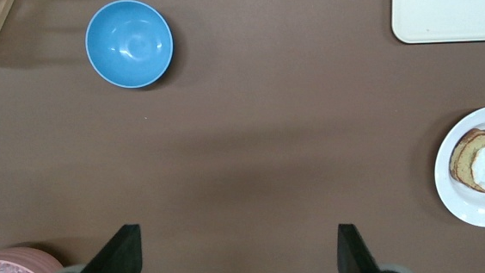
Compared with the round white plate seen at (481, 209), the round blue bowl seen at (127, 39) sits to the left in the photo.
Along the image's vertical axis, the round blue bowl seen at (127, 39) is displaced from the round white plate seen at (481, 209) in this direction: up.
